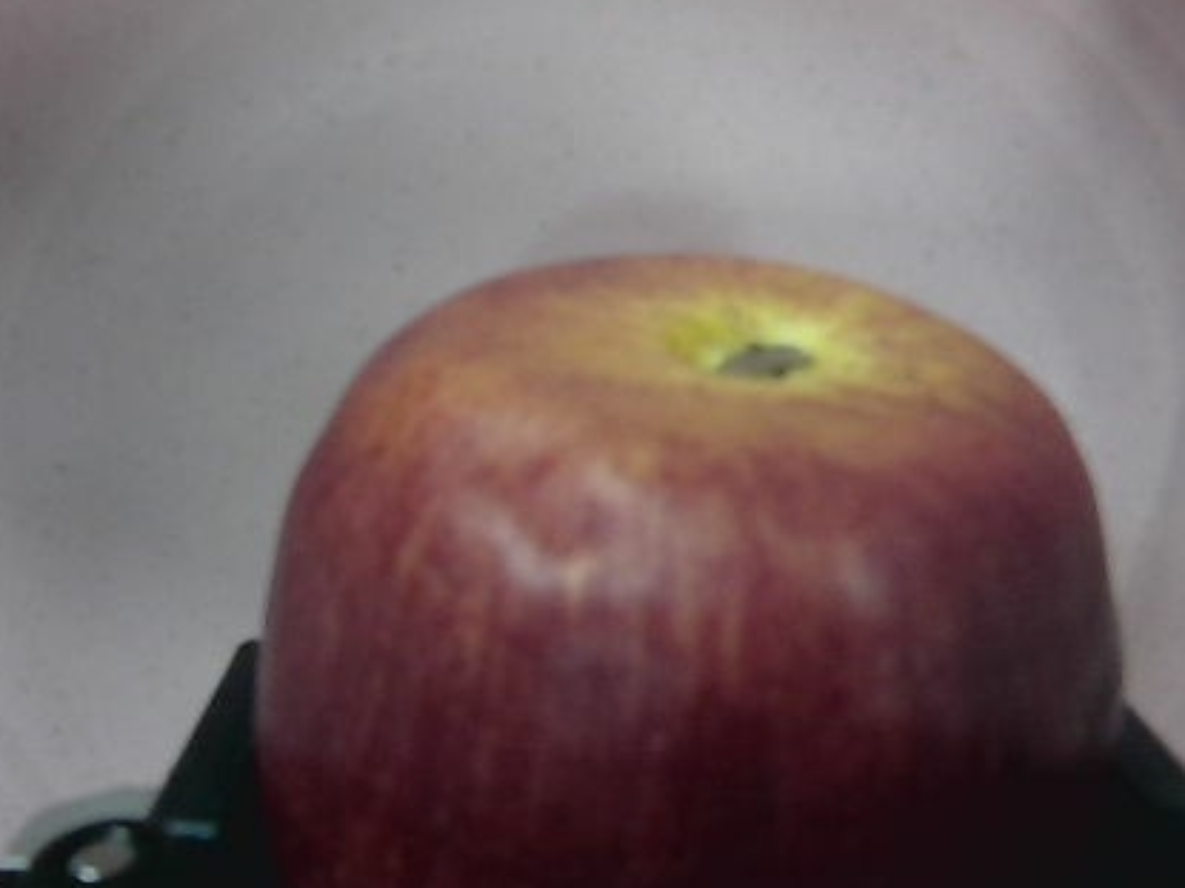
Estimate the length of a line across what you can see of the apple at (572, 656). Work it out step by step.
True size ≈ 7.6 cm
Edges: (261, 656), (1117, 656)
Size in the image = 1117 - 261 = 856 px
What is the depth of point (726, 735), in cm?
9.4
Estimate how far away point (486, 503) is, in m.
0.101
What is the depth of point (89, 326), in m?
0.163
